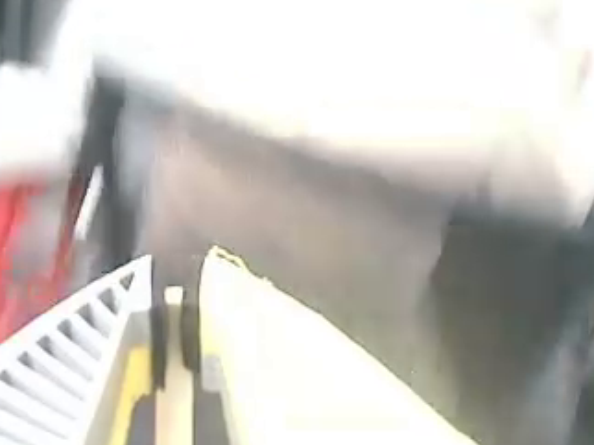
Prompt: How far off is the surface at (237, 146) from whoever took this picture in mm?
Response: 711

Prompt: Depth to the surface at (4, 412), please. I need it in mm.
Response: 93

Prompt: Determine whether the surface at (393, 165) or the surface at (115, 312) is closer to the camera.
Response: surface at (115, 312)

Prompt: Compute the depth of the surface at (288, 159) in camera coordinates. I need it in mm.
Response: 707

